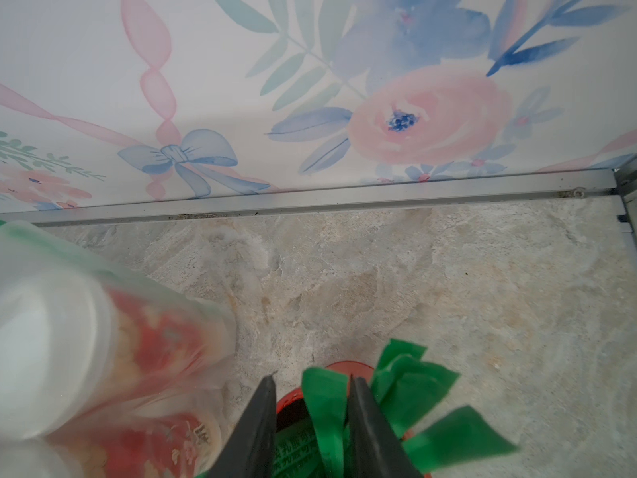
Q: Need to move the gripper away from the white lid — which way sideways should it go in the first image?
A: Right
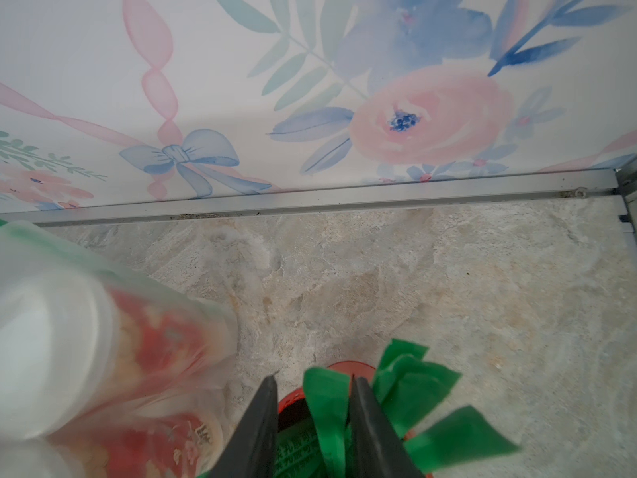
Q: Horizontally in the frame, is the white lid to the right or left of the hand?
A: Left
